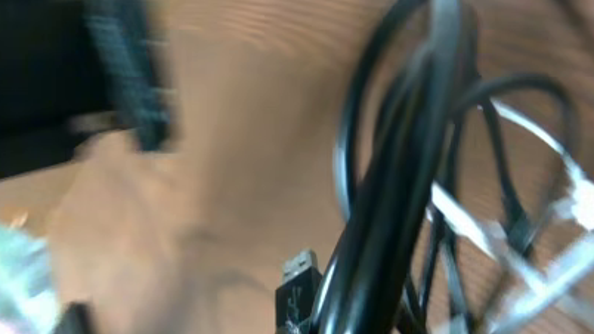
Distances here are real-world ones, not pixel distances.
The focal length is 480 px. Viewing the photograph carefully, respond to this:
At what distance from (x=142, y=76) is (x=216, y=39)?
1.671ft

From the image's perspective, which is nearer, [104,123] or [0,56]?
[0,56]

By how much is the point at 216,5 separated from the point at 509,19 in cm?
50.4

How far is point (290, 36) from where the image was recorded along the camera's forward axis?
50.9 cm

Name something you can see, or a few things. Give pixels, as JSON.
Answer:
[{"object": "white cord", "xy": [591, 201]}]

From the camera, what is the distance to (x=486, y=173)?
27.1 cm

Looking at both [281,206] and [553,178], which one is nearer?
[553,178]

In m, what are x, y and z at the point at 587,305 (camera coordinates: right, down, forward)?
(0.129, 0.061, 0.205)

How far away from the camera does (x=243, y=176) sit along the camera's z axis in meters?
0.462

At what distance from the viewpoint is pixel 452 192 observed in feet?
0.912

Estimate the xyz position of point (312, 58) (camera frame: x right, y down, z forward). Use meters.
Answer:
(0.015, -0.101, 0.459)

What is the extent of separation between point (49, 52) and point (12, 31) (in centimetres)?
1.4

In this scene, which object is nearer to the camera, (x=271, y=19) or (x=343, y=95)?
(x=343, y=95)

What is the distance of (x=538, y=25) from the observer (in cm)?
28.9

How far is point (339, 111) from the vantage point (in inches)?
15.53

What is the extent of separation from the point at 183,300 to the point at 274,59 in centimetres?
26.1

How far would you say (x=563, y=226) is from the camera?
22.7 cm

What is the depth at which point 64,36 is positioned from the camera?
0.199 meters
